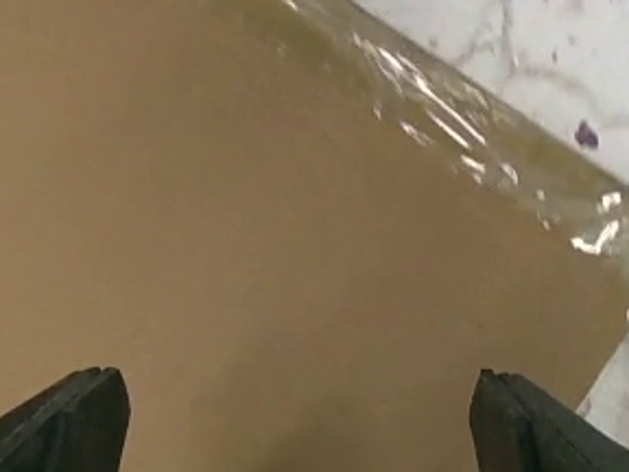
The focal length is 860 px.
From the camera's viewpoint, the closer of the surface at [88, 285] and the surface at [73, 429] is the surface at [73, 429].
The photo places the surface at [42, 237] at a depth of 21.5 centimetres.
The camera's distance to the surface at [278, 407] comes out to 20.3 centimetres.
